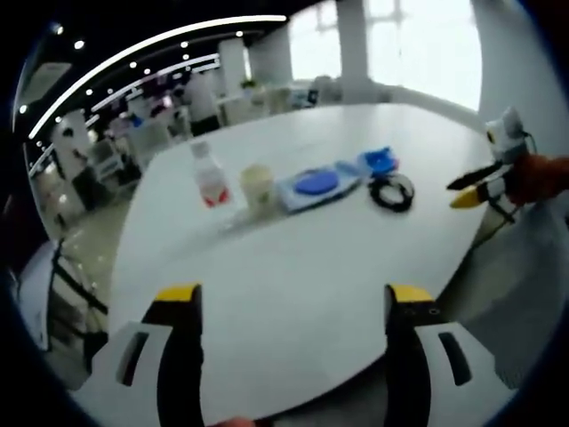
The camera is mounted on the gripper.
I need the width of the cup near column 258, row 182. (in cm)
6 cm

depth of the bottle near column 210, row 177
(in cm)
28 cm

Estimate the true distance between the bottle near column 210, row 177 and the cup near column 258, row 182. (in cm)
8 cm

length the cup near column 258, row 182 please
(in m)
0.10 m

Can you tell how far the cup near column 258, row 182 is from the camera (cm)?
32 cm

